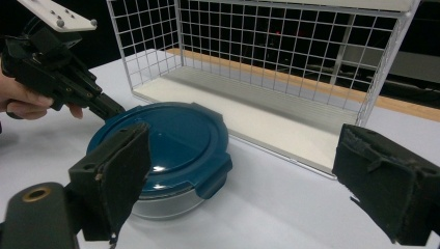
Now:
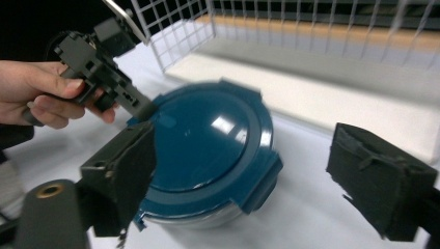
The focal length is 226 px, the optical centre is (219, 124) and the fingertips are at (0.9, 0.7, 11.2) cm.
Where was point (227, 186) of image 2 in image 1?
[186, 173]
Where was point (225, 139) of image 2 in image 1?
[190, 142]
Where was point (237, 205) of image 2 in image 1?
[193, 187]
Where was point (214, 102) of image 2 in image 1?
[183, 116]
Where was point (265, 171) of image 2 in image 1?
[218, 166]
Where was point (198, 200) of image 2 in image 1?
[160, 182]
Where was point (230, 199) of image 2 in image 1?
[188, 181]
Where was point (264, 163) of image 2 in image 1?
[218, 160]
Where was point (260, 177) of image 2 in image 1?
[214, 170]
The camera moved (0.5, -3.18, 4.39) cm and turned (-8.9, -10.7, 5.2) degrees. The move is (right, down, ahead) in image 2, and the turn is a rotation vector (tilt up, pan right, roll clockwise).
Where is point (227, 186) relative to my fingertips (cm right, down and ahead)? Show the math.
Same point in image 1: (186, 173)
Lens distortion: small
With the camera's turn undone = (186, 173) rotated by (8.9, 10.7, -5.2) degrees = (232, 138)
Disparity in y = 138 - 186 = -48 px
Pixels from centre = 138 - 124 = 14 px
Depth = (focal length * move down - pixels from centre * move ahead) / disparity = (226 * (-3.18) - 14 * 4.39) / (-48) = (-718.68 - 61.46) / (-48) = -780.14 / (-48) = 16.3 cm
Right of the camera = (x - centre x) * depth / focal length = (227 - 219) * 16.3 / 226 = 0.6 cm
Down from the camera = (y - centre y) * depth / focal length = (186 - 124) * 16.3 / 226 = 4.5 cm
From the fingertips = (right, down, depth) - fingertips = (0.6, 4.5, 16.3) - (0.9, 0.7, 11.2) = (-0.3, 3.8, 5.1) cm
Between the fingers? no
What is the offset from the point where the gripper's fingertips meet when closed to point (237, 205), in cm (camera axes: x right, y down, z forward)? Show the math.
Same point in image 1: (193, 187)
Lens distortion: small
With the camera's turn undone = (193, 187) rotated by (8.9, 10.7, -5.2) degrees = (240, 150)
Disparity in y = 150 - 205 = -55 px
Pixels from centre = 150 - 124 = 26 px
Depth = (focal length * move down - pixels from centre * move ahead) / disparity = (226 * (-3.18) - 26 * 4.39) / (-55) = (-718.68 - 114.14) / (-55) = -832.82 / (-55) = 15.1 cm
Right of the camera = (x - centre x) * depth / focal length = (237 - 219) * 15.1 / 226 = 1.2 cm
Down from the camera = (y - centre y) * depth / focal length = (205 - 124) * 15.1 / 226 = 5.4 cm
From the fingertips = (right, down, depth) - fingertips = (1.2, 5.4, 15.1) - (0.9, 0.7, 11.2) = (0.3, 4.7, 3.9) cm
Between the fingers? no
